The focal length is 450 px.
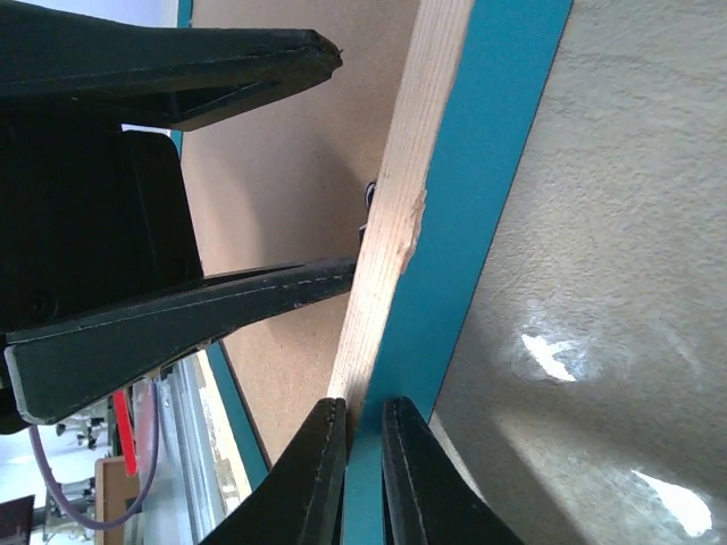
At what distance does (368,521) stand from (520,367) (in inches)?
2.01

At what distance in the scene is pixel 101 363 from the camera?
9.3 centimetres

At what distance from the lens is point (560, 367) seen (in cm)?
7.3

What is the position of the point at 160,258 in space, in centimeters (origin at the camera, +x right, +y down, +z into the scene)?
(-6.3, -0.4, 13.7)

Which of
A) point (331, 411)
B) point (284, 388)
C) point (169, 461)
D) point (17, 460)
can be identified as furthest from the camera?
point (17, 460)

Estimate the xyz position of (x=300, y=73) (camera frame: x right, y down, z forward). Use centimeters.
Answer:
(-1.4, -4.3, 9.6)

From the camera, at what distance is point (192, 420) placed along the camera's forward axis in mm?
359

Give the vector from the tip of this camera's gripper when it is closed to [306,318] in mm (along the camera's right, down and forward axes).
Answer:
(-20, -17, 57)

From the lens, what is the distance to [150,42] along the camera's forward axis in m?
0.085

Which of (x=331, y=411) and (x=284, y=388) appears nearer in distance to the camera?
(x=331, y=411)

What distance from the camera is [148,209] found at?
0.440 ft

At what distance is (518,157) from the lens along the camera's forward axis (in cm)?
7.8

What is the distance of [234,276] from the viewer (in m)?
0.126

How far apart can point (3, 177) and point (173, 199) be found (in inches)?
1.95

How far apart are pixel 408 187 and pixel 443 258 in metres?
0.015

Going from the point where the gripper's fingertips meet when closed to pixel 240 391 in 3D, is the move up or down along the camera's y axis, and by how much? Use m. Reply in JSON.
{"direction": "down", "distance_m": 0.026}

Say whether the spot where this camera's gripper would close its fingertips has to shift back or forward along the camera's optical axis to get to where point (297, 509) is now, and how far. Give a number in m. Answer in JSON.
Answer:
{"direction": "back", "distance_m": 0.042}

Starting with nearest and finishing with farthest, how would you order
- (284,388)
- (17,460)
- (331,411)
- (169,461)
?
(331,411) → (284,388) → (169,461) → (17,460)

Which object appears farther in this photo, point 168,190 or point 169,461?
point 169,461

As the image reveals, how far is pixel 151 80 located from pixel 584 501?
0.108 metres

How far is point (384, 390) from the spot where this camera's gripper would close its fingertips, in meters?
0.012

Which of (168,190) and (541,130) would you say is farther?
(168,190)

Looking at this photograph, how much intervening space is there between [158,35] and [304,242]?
0.276ft

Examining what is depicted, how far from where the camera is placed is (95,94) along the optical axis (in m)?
0.091

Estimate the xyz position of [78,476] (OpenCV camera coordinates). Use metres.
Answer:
(-2.156, 1.560, 3.325)

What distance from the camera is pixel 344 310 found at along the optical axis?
5.15 inches
